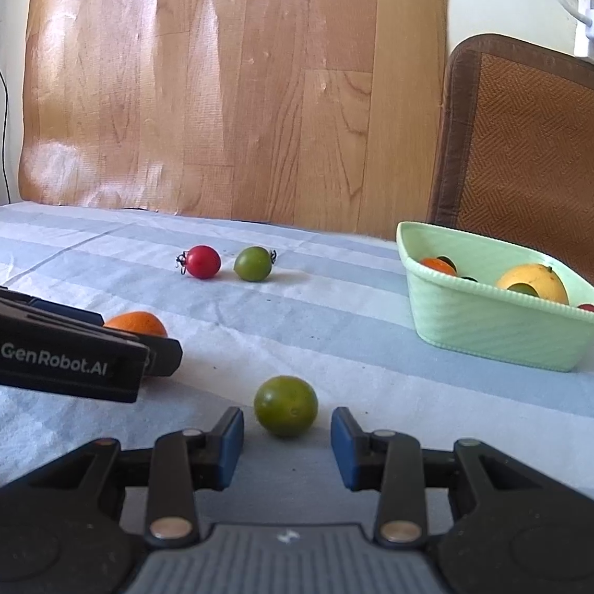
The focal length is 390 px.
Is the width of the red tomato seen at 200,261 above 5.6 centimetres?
no
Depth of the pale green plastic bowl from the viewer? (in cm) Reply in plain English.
Estimated at 22.0 centimetres.
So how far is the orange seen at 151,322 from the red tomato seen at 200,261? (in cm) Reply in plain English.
About 12.3 centimetres, straight-line.
